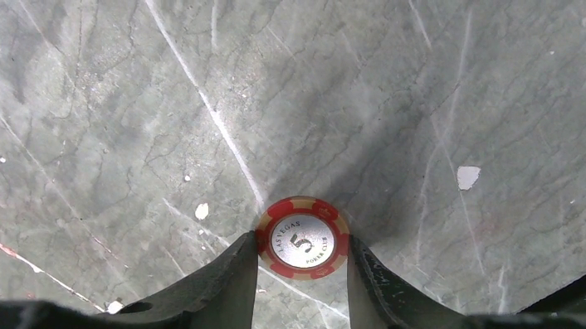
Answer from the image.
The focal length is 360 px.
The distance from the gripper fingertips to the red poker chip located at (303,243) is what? The red poker chip located at (303,243) is 4 mm away.
